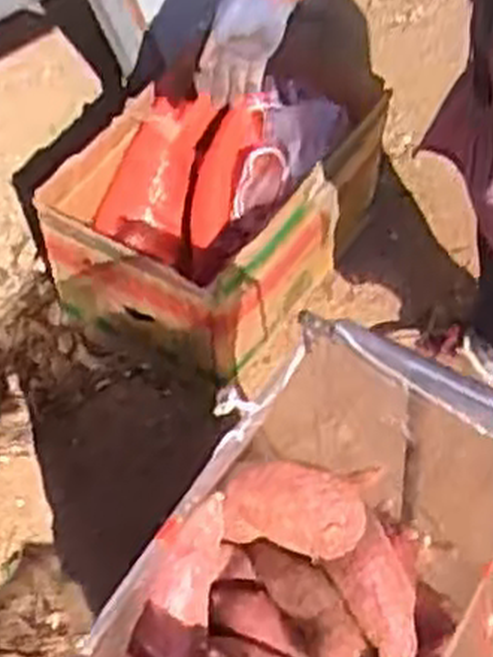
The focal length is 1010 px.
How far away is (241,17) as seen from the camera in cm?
120.1

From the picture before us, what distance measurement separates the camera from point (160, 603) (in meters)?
0.732

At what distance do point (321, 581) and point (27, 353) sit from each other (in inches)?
32.59

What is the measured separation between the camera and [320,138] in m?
1.407

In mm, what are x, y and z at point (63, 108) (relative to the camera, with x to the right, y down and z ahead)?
(-309, -366, 1803)

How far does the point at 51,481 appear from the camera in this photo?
1.380 metres

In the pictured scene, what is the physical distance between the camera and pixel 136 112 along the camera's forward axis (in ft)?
4.546

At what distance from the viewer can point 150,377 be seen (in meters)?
1.454

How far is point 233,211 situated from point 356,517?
778mm

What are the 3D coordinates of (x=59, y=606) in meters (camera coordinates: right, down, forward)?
(-0.237, 0.350, 1.251)

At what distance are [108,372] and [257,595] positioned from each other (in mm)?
693

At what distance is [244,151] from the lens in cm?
141.9

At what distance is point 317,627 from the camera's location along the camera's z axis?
72.9 cm

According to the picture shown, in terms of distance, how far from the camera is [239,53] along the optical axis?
120.9 cm

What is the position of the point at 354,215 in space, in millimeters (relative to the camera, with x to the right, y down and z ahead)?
(169, -172, 1615)
